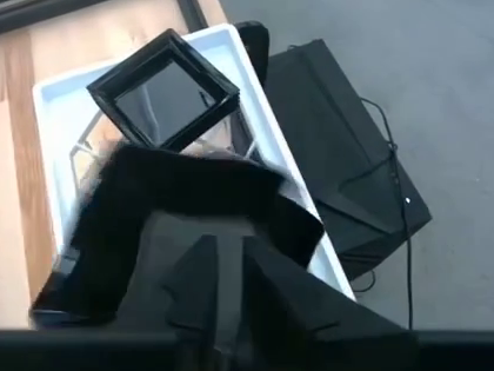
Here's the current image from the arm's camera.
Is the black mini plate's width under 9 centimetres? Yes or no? Yes.
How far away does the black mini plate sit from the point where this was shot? ~22.3 centimetres.
